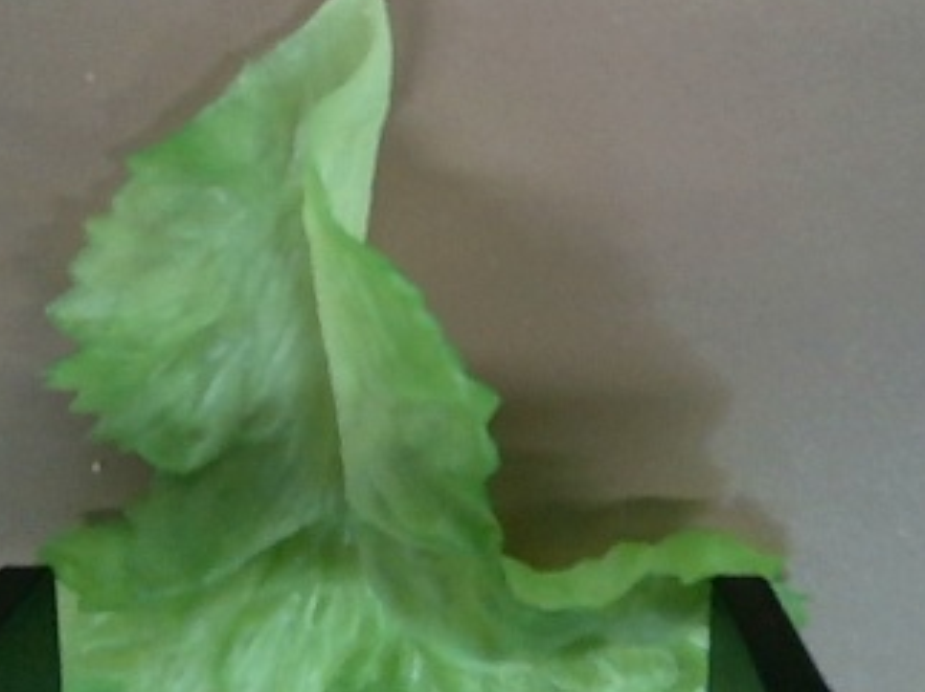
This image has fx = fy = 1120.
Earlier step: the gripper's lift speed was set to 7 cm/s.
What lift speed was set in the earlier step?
The lift speed was set to 7 cm/s.
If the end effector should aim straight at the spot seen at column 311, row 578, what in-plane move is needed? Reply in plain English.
Move 1.2 centimetres to the left and 0.4 centimetres up.
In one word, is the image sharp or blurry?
Blurry
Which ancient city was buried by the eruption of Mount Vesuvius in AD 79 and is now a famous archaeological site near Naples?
Pompeii was buried by the eruption of Mount Vesuvius.
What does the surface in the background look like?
It is a plain, greyish-brown surface with a few tiny pale specks.
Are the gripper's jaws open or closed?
Open, spread wide apart
